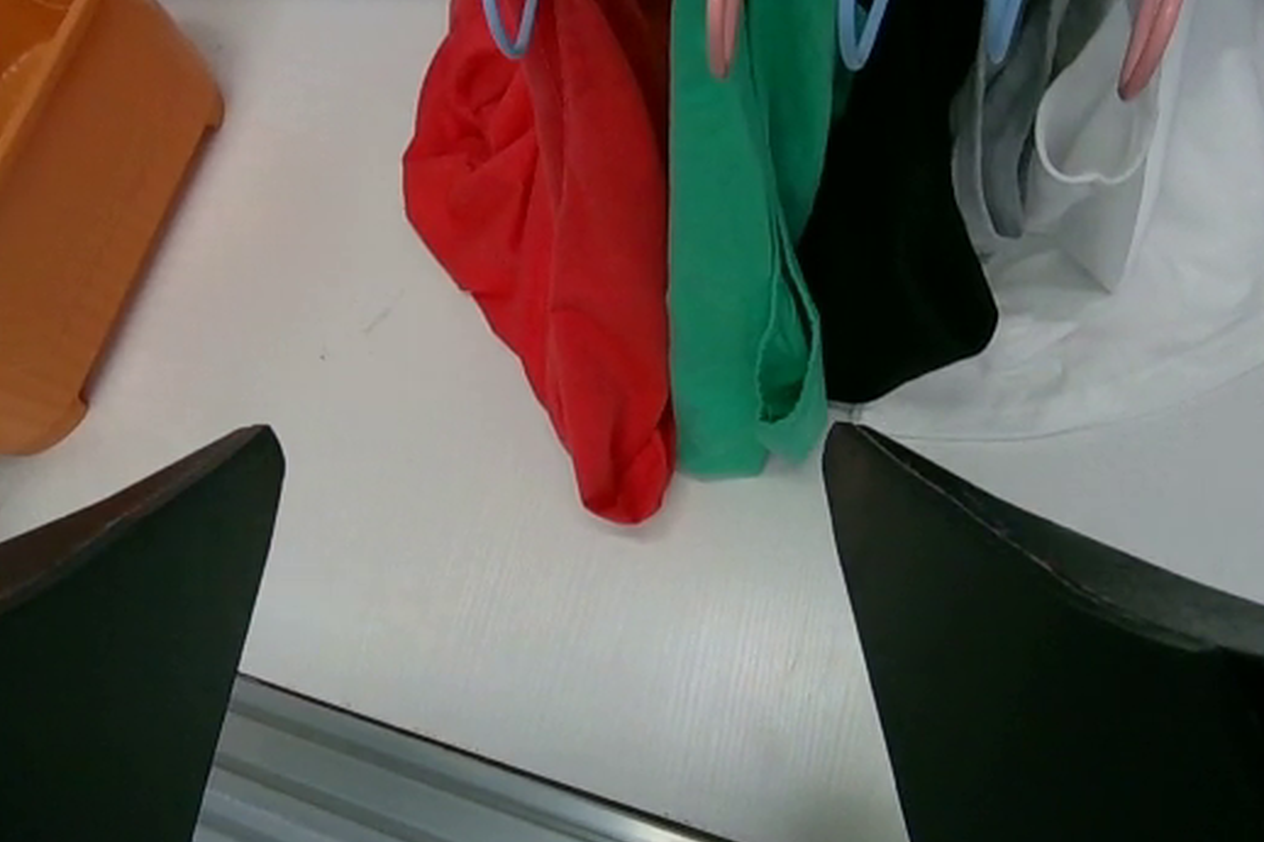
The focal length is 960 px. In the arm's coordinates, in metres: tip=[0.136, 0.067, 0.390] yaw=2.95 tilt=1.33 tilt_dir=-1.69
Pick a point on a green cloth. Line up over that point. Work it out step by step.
Green cloth: at (745, 133)
Spot straight below the gripper: (766, 672)
Offset right in the image ≈ 0.029 m (measured parallel to the ground, though from here the point appears left of the landing spot)
Offset up in the image ≈ 0.151 m
Image right, in the arm's axes = (cos(yaw), sin(yaw)) = (cos(2.95), sin(2.95)) = (-0.982, 0.190)
Image up, in the arm's axes = (-sin(yaw), cos(yaw)) = (-0.190, -0.982)
Move = offset right × image right + offset up × image up = 0.029 × (-0.982, 0.190) + 0.151 × (-0.190, -0.982) = (-0.057, -0.143) m
Target = tip + move = (0.136, 0.067) + (-0.057, -0.143) = (0.079, -0.076) m
Distance to move = √((-0.057)² + (-0.143)²) = 0.154 m
Lined up already (within 0.02 m)? 0.154 ≥ 0.02, so no
